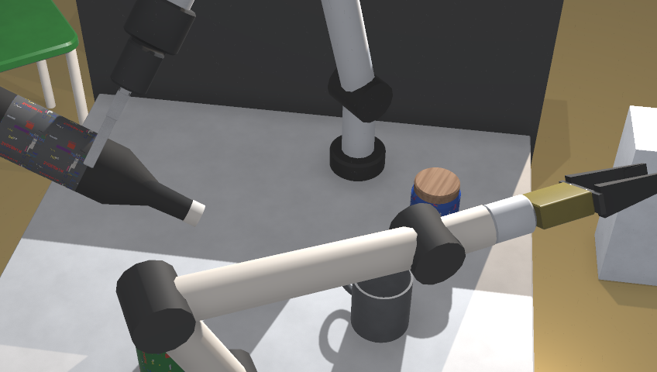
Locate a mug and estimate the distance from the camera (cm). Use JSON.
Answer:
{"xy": [381, 311], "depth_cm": 121.5}

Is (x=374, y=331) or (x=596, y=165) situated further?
(x=596, y=165)

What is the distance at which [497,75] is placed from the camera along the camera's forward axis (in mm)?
1511

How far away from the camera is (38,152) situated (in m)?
1.139

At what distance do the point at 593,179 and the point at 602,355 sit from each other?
1336mm

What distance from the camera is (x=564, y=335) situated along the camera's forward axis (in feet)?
7.703

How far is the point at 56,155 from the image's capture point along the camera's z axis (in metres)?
1.142

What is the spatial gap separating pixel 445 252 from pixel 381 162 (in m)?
0.509

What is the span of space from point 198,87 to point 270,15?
0.648 ft

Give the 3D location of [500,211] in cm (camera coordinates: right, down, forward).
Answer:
(18.0, 2.7, 101.7)

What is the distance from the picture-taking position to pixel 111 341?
125.2 centimetres

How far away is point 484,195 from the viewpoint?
147.0 centimetres

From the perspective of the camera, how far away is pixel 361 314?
1234 millimetres

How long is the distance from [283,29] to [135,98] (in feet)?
0.995

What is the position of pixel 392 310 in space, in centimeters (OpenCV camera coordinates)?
(8.0, 15.6, 121.6)

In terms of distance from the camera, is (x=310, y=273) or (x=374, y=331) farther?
(x=374, y=331)

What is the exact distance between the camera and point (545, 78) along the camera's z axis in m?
1.502

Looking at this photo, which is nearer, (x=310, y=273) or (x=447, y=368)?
(x=310, y=273)
